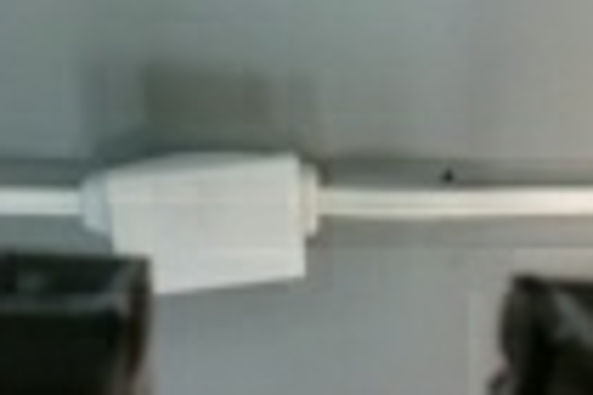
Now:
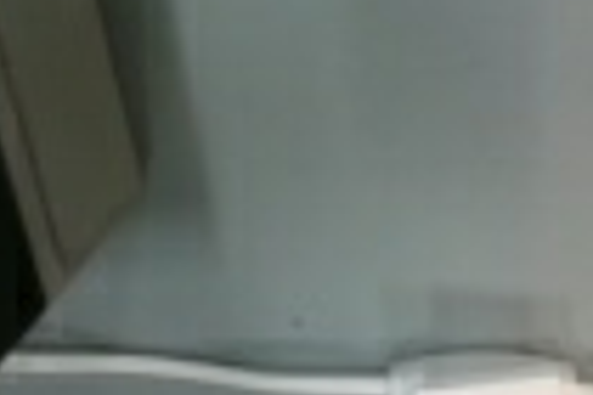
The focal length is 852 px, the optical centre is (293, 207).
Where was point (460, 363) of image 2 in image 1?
[174, 161]
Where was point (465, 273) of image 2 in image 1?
[185, 41]
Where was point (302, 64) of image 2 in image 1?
out of view
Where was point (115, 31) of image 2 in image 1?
out of view
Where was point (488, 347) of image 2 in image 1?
[214, 146]
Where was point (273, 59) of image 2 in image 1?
out of view
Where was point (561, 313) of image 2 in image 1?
[304, 97]
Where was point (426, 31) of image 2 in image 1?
out of view
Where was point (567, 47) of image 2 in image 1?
out of view
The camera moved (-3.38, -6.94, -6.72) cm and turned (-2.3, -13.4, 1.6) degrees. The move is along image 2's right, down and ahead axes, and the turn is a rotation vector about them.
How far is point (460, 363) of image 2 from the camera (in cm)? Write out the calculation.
Match in image 1: (174, 161)
Lens distortion: small
Corrected for the turn = (174, 161) rotated by (2.3, 13.4, -1.6) degrees = (372, 127)
Disparity in y = 127 − 363 = -236 px
Pixels from centre = 127 − 207 = -80 px
Depth = (focal length × move down − pixels from centre × move ahead) ÷ disparity = (852 × (-6.94) − (-80) × (-6.72)) ÷ (-236) = (-5912.88 − 537.6) ÷ (-236) = -6450.48 ÷ (-236) = 27.3 cm
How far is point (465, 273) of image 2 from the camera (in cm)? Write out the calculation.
Match in image 1: (185, 41)
Lens distortion: small
Corrected for the turn = (185, 41) rotated by (2.3, 13.4, -1.6) degrees = (380, 6)
Disparity in y = 6 − 273 = -267 px
Pixels from centre = 6 − 207 = -201 px
Depth = (focal length × move down − pixels from centre × move ahead) ÷ disparity = (852 × (-6.94) − (-201) × (-6.72)) ÷ (-267) = (-5912.88 − 1350.72) ÷ (-267) = -7263.6 ÷ (-267) = 27.2 cm
